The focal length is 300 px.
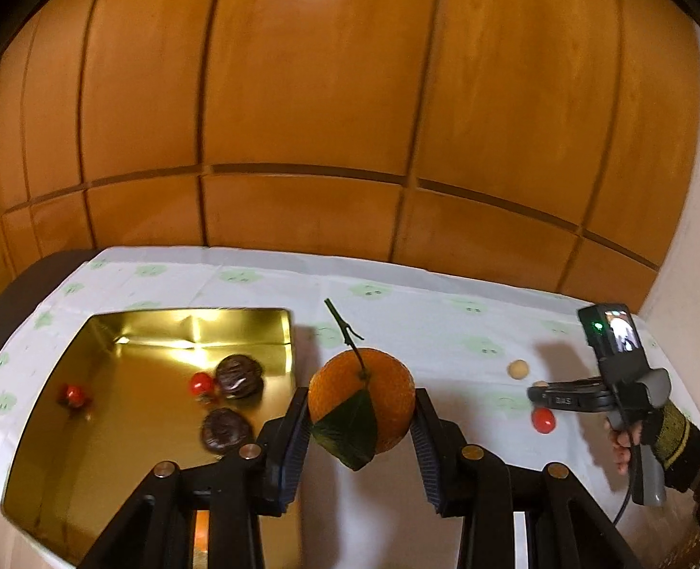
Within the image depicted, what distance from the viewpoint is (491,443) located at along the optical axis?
245 millimetres

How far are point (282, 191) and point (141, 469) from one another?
0.46 metres

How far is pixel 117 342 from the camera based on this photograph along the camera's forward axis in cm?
29.1

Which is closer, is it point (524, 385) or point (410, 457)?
point (410, 457)

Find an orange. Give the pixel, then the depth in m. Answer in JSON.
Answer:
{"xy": [362, 398], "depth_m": 0.093}

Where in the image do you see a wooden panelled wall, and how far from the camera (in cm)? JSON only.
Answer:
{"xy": [315, 127], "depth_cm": 43.4}

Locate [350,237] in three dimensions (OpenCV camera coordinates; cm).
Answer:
(0.1, -8.6, 53.3)

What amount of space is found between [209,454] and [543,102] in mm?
677

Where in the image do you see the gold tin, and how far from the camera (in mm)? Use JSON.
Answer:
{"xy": [123, 429], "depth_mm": 200}

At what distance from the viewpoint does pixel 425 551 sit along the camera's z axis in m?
0.15

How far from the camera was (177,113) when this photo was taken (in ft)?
1.35

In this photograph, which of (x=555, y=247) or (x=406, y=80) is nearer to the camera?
(x=406, y=80)

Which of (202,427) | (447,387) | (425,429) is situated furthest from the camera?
(447,387)

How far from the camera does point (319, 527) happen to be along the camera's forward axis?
165 mm

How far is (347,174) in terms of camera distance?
0.47 meters

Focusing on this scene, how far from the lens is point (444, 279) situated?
1.696 ft

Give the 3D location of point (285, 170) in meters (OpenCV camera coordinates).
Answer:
(-0.111, -0.198, 0.475)

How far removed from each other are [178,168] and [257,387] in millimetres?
455

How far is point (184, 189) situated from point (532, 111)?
2.138 ft

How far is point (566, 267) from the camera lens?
20.38 inches
